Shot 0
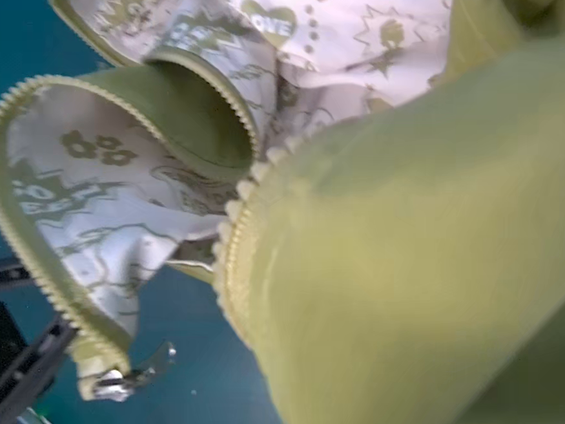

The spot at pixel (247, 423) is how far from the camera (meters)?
0.279 m.
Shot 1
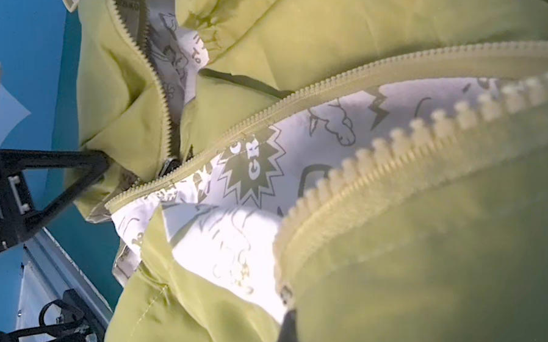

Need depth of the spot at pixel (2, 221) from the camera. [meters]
0.282 m.
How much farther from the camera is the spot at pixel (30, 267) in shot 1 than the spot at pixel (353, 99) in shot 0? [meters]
0.509 m.
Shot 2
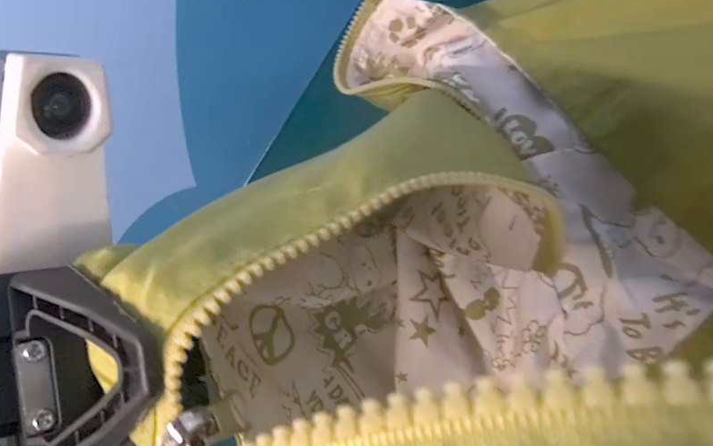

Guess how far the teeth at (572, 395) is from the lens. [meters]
0.056 m.
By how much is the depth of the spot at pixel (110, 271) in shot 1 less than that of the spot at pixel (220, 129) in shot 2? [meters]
0.155 m.
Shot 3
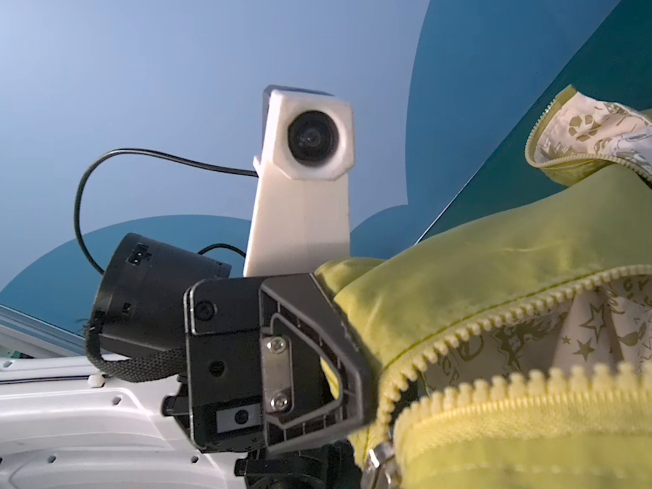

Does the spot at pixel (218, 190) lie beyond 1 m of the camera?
No.
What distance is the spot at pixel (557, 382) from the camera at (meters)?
0.056 m.
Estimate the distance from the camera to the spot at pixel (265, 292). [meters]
0.166 m.
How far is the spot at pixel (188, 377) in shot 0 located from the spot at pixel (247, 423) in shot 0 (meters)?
0.054 m.
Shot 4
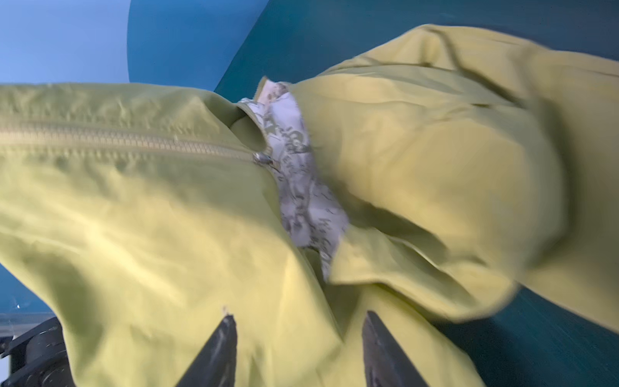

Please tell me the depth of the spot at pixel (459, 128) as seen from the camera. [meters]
0.198 m.
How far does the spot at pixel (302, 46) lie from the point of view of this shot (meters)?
0.437 m.
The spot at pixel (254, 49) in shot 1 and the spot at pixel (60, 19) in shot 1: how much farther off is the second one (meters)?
0.408 m.
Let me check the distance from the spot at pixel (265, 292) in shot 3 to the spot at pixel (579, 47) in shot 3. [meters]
0.596 m.
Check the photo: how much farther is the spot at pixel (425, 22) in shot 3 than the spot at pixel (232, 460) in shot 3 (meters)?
0.196 m.
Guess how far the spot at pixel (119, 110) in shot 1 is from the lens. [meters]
0.319 m.
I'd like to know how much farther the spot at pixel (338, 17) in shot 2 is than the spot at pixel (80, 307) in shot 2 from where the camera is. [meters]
0.501 m.
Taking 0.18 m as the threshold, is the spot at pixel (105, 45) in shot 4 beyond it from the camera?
Yes.
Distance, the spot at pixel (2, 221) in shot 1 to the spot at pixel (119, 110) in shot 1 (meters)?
0.098 m.
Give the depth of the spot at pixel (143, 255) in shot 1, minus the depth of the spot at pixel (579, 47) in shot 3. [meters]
-0.271 m.
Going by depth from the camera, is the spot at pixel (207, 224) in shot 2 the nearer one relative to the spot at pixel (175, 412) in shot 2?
No.
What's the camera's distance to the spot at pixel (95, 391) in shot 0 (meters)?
0.171 m.
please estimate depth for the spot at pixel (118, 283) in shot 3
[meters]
0.253 m.
